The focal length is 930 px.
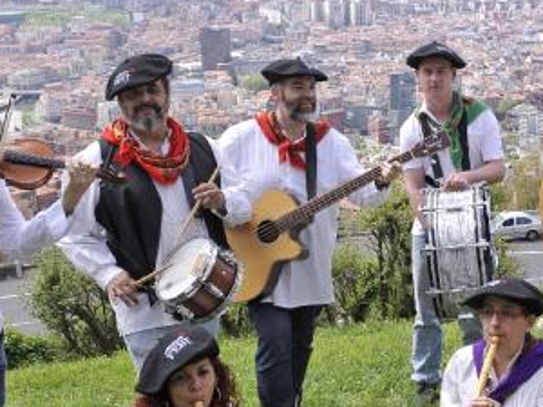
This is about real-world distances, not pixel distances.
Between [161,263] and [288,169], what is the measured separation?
47.5 inches

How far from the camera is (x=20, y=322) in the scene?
2963 cm

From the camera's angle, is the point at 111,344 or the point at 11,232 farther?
the point at 111,344

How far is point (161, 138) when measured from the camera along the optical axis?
5149 mm

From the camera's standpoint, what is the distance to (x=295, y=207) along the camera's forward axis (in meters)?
5.83

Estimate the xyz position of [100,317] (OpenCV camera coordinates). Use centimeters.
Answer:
(-292, 198, 1650)

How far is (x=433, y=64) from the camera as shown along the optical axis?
5856 millimetres

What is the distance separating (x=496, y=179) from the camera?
6.03 metres

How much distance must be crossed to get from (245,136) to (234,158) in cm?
15

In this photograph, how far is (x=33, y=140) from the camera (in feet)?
16.2

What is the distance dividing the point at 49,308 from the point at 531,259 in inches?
902

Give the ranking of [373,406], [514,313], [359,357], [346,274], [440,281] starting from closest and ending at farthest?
[514,313] < [440,281] < [373,406] < [359,357] < [346,274]

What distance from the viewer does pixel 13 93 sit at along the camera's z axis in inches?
180

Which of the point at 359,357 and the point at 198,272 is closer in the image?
the point at 198,272

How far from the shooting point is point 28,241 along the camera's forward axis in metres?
4.78

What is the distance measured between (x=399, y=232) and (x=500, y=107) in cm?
3139

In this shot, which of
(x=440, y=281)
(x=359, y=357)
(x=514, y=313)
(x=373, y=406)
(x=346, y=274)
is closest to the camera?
(x=514, y=313)

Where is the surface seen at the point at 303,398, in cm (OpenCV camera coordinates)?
(24, 148, 700)

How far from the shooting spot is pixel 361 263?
45.6 feet

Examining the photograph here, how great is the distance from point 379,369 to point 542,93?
40.9 m

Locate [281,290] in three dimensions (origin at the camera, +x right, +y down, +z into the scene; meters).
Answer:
(0.06, 0.55, 5.89)

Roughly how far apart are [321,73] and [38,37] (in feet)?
233

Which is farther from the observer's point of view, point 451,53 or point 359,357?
point 359,357
